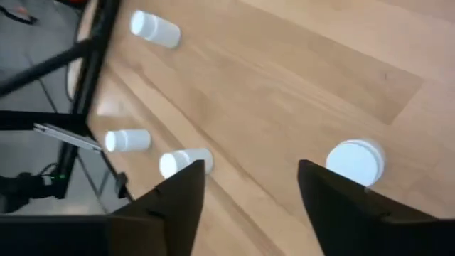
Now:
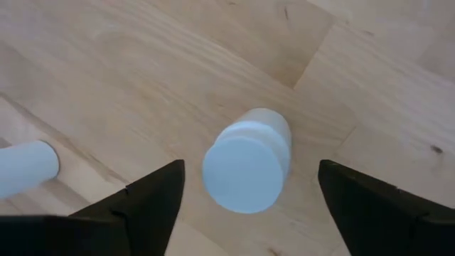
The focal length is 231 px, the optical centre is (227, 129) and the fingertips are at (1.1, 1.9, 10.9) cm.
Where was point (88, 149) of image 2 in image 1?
[235, 158]
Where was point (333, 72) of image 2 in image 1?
[423, 116]
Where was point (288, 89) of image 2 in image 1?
[385, 125]
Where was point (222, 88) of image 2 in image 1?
[336, 122]
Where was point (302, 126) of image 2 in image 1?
[396, 152]
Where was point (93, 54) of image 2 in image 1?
[251, 98]
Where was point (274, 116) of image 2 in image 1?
[374, 142]
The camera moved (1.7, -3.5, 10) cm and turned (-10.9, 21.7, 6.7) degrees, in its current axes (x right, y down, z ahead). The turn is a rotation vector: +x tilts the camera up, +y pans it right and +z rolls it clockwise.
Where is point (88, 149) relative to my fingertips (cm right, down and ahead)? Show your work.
In image 1: (235, 158)
Lens distortion: small
Without the rotation = (235, 158) rotated by (10.9, -21.7, -6.7) degrees = (145, 118)
Parallax in x = 145 − 88 = 57 px
Pixels from centre = 145 − 227 = -82 px
Depth = (focal length × move right − pixels from centre × move ahead) / parallax = (231 × 1.7 − (-82) × 10) / 57 = (392.7 − (-820)) / 57 = 1212.7 / 57 = 21.3 cm
Right of the camera ≈ -13.0 cm
Down from the camera ≈ 1.9 cm
Offset = (right, down, depth) − fingertips = (-13.0, 1.9, 21.3) − (1.1, 1.9, 10.9) = (-14.1, 0.0, 10.4) cm
Between the fingers? no
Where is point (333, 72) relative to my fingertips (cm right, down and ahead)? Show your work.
In image 1: (423, 116)
Lens distortion: small, but the shift is too small to rely on once the turn is undone
Depth by eye ≈ 14.1 cm
Right of the camera = (x − centre x) × depth / focal length = (333 − 227) × 14.1 / 231 = 6.5 cm
Down from the camera = (y − centre y) × depth / focal length = (72 − 129) × 14.1 / 231 = -3.5 cm
Offset = (right, down, depth) − fingertips = (6.5, -3.5, 14.1) − (1.1, 1.9, 10.9) = (5.4, -5.4, 3.2) cm
Between the fingers? no
